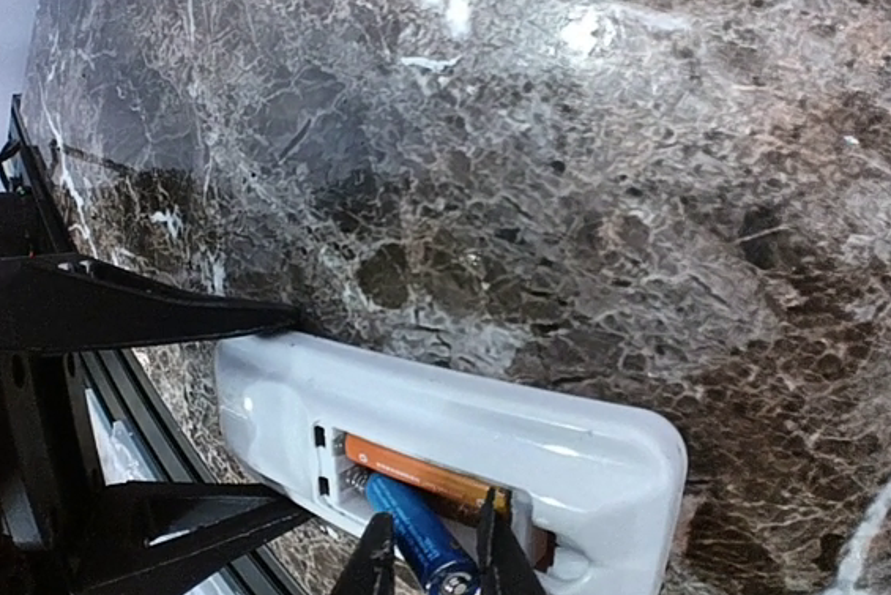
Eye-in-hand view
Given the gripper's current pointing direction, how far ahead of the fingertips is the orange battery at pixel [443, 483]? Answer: 0.009 meters ahead.
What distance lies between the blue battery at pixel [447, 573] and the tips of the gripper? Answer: Estimated at 0.009 meters.
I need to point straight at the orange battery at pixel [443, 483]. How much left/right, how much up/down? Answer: Shift 0.001 meters to the right and 0.005 meters up.
